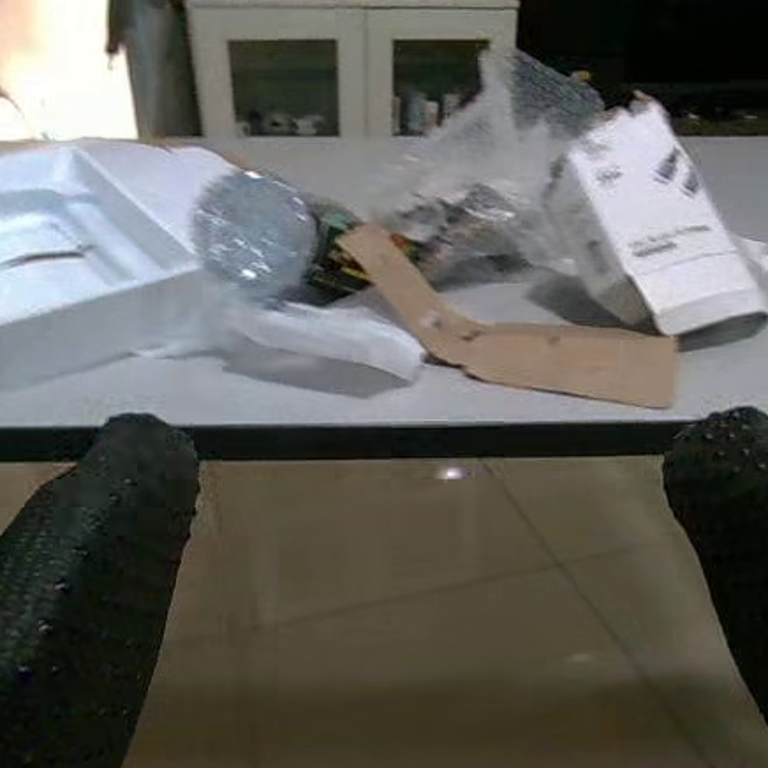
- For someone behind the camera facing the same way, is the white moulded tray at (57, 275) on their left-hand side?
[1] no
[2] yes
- [2]
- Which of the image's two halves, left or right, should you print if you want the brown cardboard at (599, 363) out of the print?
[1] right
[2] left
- [2]
